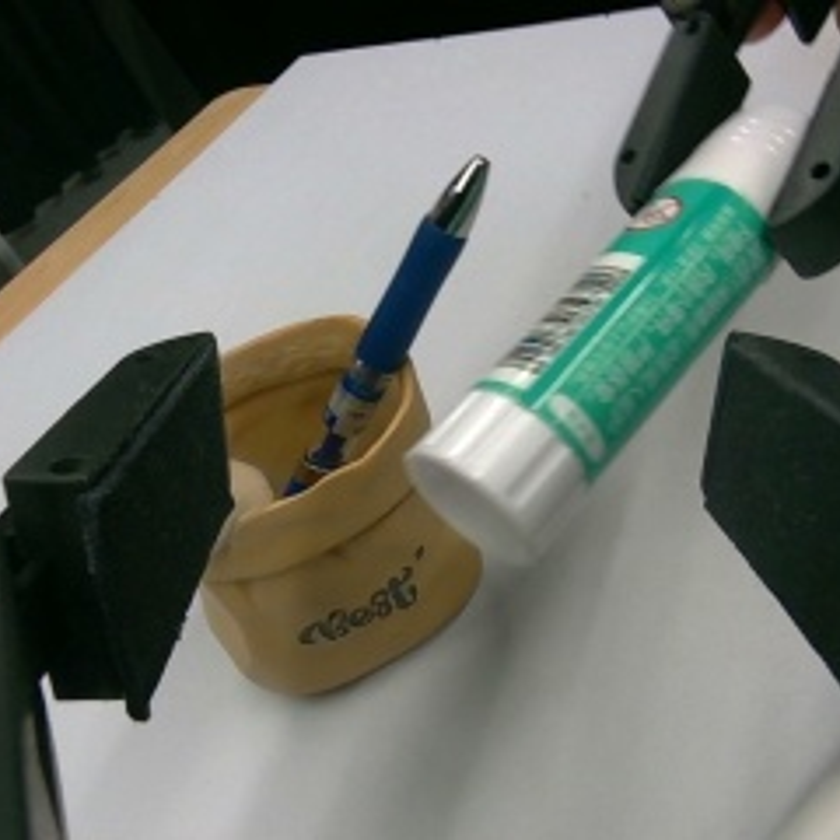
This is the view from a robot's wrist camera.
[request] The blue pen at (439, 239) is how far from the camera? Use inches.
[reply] Roughly 6.5 in
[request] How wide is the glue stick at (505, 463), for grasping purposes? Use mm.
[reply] Roughly 22 mm
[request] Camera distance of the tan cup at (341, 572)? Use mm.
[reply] Roughly 187 mm
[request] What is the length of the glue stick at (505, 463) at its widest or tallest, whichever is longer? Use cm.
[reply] Roughly 8.4 cm
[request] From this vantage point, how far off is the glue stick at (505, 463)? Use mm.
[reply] Roughly 113 mm
